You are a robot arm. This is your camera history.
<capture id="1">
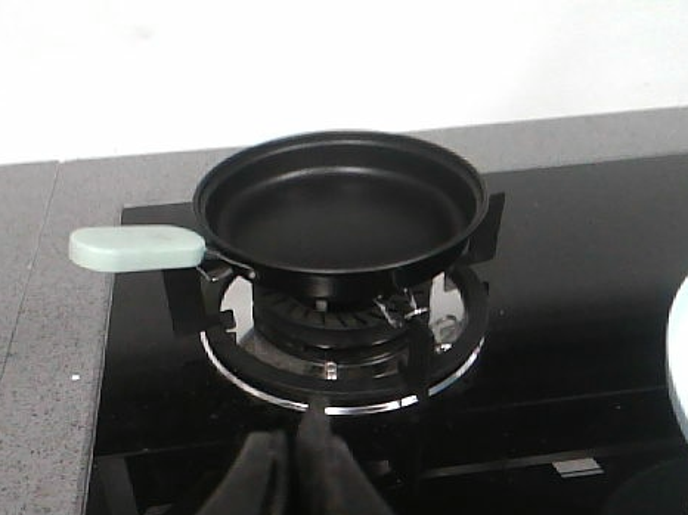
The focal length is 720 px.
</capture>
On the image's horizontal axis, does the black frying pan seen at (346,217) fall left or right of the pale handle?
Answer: Right.
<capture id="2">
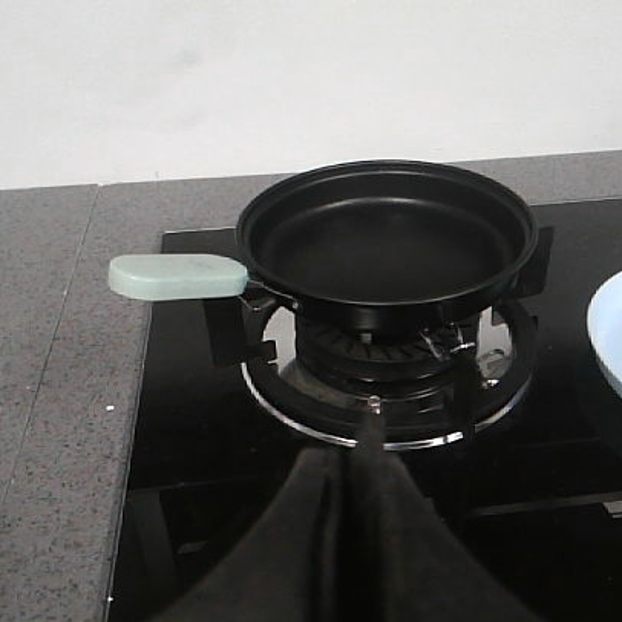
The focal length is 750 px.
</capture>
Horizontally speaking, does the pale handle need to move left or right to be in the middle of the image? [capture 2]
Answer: Right.
